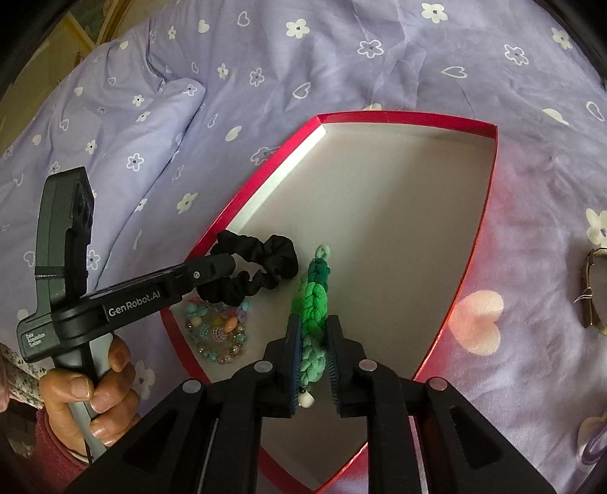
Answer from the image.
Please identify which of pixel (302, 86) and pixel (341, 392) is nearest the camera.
pixel (341, 392)

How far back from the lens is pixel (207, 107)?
46.5 cm

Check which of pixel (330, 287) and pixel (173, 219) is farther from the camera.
pixel (173, 219)

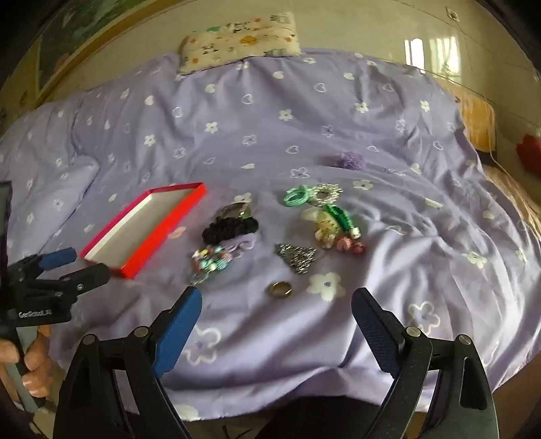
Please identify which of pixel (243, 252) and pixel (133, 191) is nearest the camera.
pixel (243, 252)

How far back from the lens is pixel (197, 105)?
58.0 cm

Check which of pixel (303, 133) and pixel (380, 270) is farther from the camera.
pixel (303, 133)

